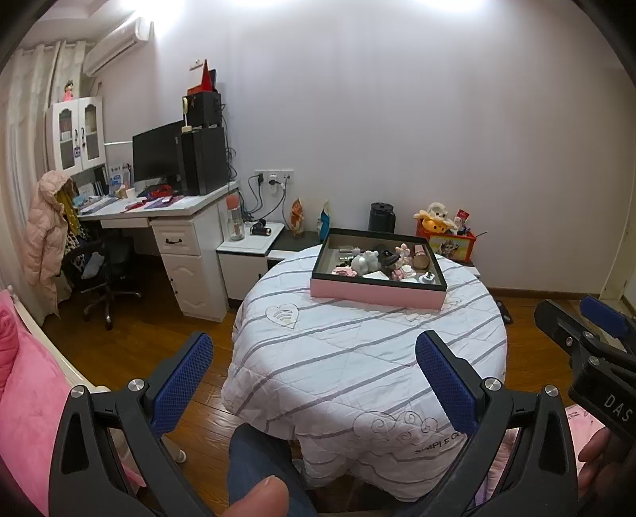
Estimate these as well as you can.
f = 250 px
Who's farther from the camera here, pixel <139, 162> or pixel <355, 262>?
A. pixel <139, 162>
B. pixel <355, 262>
A.

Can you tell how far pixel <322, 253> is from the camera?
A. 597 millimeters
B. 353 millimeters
A.

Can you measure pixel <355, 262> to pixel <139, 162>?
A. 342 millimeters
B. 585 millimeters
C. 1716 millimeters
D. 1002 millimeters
C.

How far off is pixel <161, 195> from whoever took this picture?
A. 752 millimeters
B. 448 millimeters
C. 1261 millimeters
C.

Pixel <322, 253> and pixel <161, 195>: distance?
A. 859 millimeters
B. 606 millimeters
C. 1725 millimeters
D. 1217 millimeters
D.

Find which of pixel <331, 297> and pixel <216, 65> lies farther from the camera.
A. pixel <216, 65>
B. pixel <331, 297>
A.

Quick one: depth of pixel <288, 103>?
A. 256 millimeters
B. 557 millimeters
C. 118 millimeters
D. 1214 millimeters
D.

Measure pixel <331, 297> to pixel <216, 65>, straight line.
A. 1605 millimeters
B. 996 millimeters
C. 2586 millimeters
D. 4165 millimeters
A.

